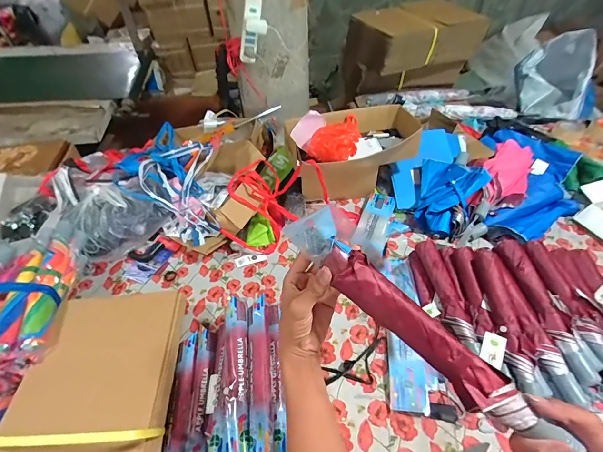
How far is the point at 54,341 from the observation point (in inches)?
27.85

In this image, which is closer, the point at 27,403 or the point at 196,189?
the point at 27,403

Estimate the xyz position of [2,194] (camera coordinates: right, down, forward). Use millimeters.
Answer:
(-927, -97, 1021)

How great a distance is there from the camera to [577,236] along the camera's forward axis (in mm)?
967

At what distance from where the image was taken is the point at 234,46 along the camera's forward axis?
119.7cm

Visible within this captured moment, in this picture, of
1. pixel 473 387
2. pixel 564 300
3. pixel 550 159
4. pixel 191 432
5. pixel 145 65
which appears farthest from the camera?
pixel 145 65

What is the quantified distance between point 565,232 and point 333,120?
789 mm

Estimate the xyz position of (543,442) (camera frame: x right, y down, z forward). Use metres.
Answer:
(0.246, 0.220, 0.333)

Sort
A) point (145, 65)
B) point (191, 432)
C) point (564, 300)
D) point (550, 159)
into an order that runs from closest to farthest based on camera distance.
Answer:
1. point (191, 432)
2. point (564, 300)
3. point (550, 159)
4. point (145, 65)

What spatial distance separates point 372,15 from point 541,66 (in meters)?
0.76

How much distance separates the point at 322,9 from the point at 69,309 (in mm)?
2289

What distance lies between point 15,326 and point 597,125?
1.94 metres

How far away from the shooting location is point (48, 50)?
6.372 ft

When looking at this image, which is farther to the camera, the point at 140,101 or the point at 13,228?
the point at 140,101

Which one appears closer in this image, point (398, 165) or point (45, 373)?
point (45, 373)

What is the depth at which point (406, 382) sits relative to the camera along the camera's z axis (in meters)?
0.69

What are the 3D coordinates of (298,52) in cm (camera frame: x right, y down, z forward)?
(-1.0, -63.5, 119.8)

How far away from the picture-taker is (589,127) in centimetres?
127.5

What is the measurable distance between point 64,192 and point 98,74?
1273 millimetres

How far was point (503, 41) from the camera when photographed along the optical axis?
70.15 inches

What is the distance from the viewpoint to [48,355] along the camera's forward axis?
692 millimetres

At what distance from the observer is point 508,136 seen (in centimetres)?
114.8

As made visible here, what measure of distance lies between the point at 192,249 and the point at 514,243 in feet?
2.82
